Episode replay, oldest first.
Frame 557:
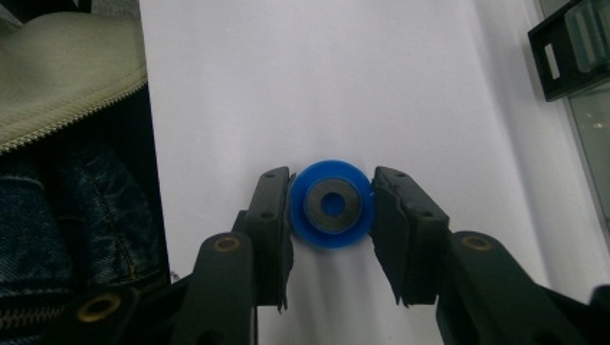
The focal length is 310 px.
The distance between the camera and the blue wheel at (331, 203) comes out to 9 centimeters.
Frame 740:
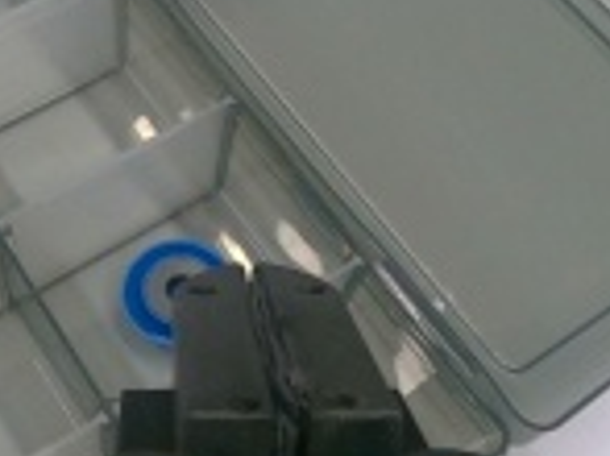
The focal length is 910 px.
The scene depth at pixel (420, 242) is 25 centimeters.
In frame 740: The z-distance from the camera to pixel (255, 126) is 21 centimeters.
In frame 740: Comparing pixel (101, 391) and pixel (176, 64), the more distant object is pixel (176, 64).
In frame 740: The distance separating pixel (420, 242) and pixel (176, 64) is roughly 9 centimeters.
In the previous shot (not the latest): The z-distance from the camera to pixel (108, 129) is 18 centimeters.
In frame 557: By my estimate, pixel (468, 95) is 12 centimeters from the camera.
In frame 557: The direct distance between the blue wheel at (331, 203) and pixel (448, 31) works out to 8 centimeters.
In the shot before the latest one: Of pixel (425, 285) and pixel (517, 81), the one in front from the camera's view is pixel (425, 285).
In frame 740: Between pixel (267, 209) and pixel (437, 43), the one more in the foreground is pixel (267, 209).
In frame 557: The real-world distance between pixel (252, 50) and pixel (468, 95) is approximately 8 centimeters.
